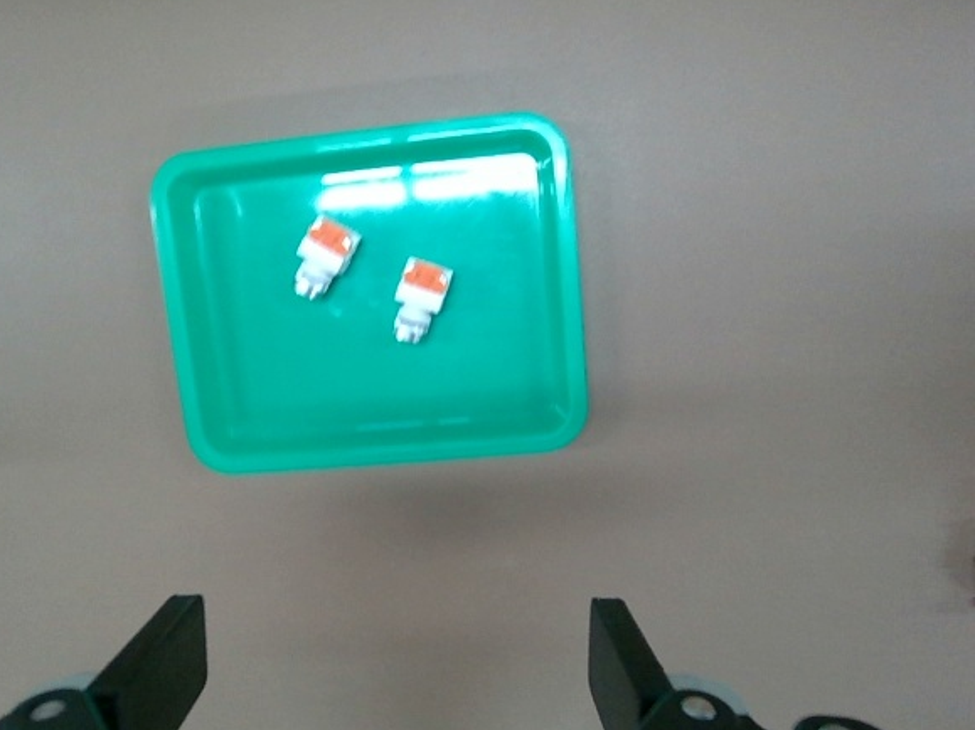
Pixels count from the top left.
<question>lateral/vertical alignment correction for the green tray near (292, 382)
A rough figure will do. Reply in plain English.</question>
<answer>To aim the arm at the green tray, jog it 0.12 metres left and 0.01 metres up.</answer>
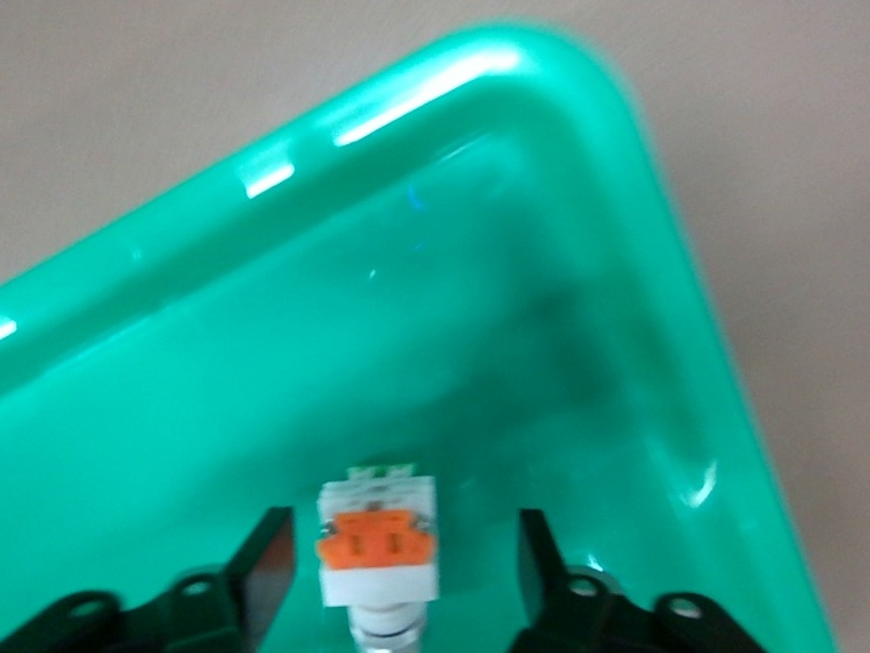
<question>lateral/vertical alignment correction for the green tray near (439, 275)
A rough figure will do. Reply in plain English.</question>
<answer>To aim the arm at the green tray, jog it 0.01 metres right and 0.08 metres up.</answer>
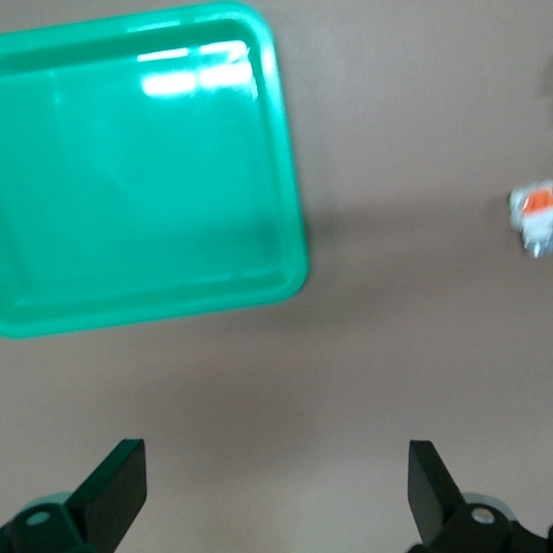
<question>lateral/vertical alignment correction for the green tray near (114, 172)
A rough figure will do. Reply in plain English.</question>
<answer>To aim the arm at the green tray, jog it 0.17 metres left and 0.14 metres up.</answer>
